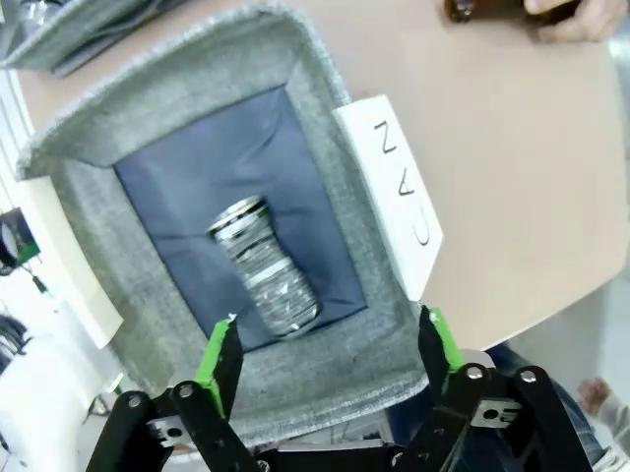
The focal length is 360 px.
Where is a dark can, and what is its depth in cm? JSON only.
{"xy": [267, 270], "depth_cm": 27.1}
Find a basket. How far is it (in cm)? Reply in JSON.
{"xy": [325, 80], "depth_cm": 18.8}
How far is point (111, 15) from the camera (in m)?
0.193
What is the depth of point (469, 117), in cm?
28.6
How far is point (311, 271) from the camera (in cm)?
31.4
